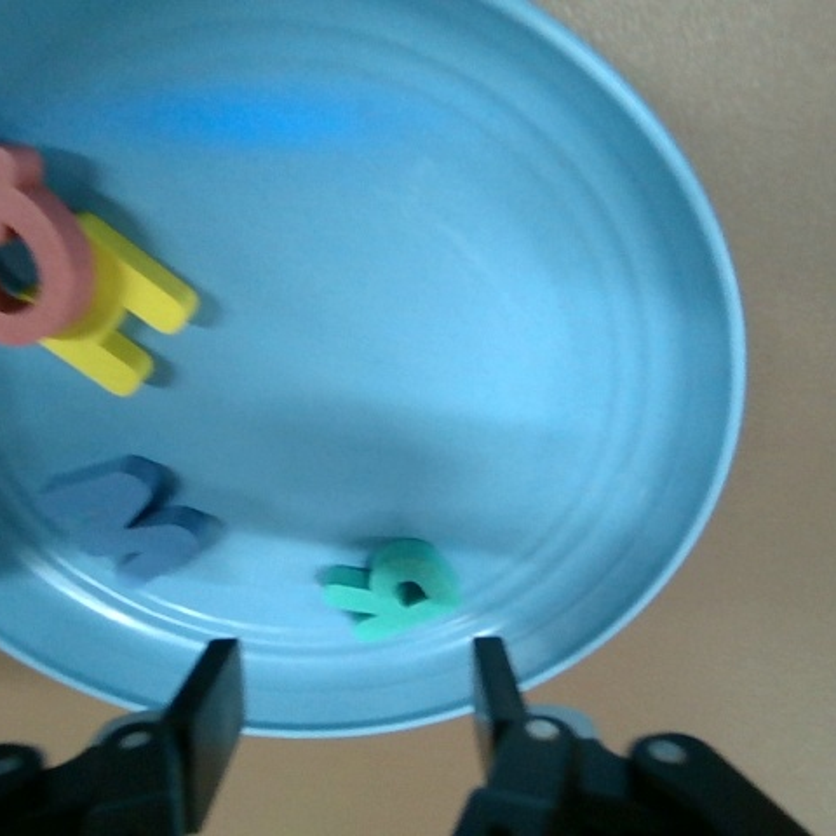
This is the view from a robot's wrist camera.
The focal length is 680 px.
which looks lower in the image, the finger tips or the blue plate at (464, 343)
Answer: The finger tips.
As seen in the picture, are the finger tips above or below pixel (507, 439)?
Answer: Below.
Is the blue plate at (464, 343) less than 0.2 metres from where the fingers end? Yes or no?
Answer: Yes.
